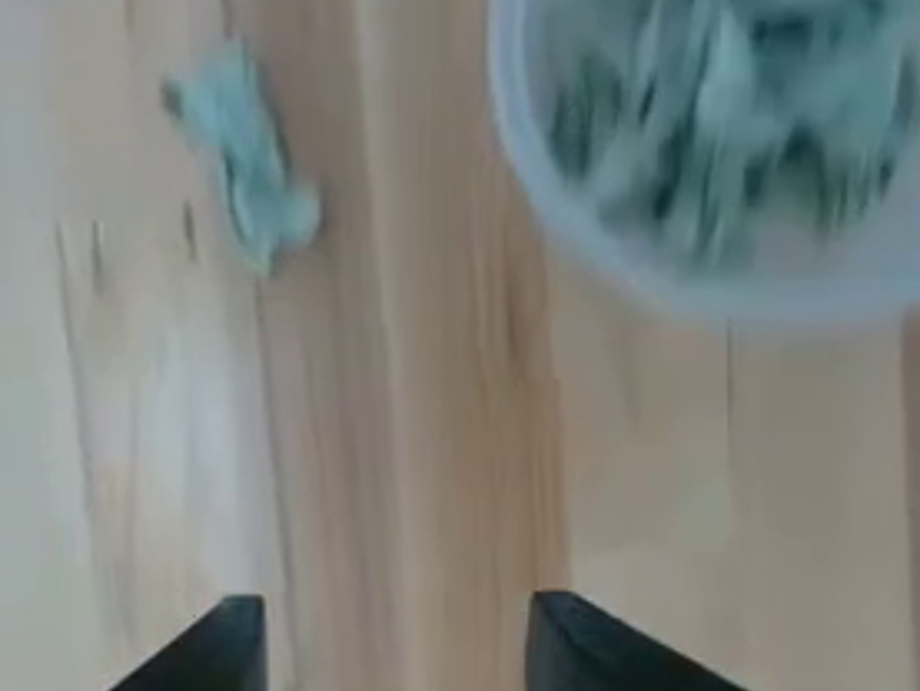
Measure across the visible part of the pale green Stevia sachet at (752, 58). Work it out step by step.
True span ~ 7.2 cm
Edges: (552, 58), (915, 58)
Span in the image = 915 - 552 = 363 px
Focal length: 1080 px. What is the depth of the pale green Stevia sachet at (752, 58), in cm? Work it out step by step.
Depth = focal length * true span / span in the image = 1080 * 7.2 / 363 = 21.4 cm
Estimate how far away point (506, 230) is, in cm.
28.2
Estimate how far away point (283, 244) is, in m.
0.281
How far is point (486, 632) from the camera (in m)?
0.293
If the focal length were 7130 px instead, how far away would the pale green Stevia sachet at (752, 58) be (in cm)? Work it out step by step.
Depth = focal length * true span / span in the image = 7130 * 7.2 / 363 = 141.4 cm
